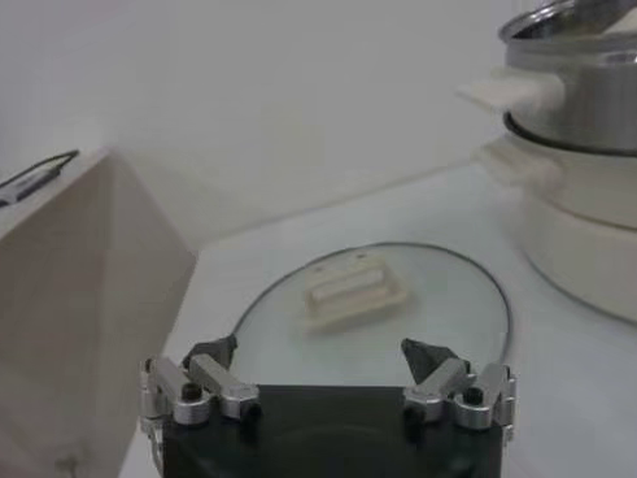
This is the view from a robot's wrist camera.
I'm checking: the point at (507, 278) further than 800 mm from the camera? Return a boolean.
False
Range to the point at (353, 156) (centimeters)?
66.1 cm.
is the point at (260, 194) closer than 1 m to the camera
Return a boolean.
True
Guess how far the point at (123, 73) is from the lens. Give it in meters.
0.589 m.
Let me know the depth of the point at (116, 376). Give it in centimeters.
85.4 cm.
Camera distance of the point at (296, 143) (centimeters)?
64.8 cm.
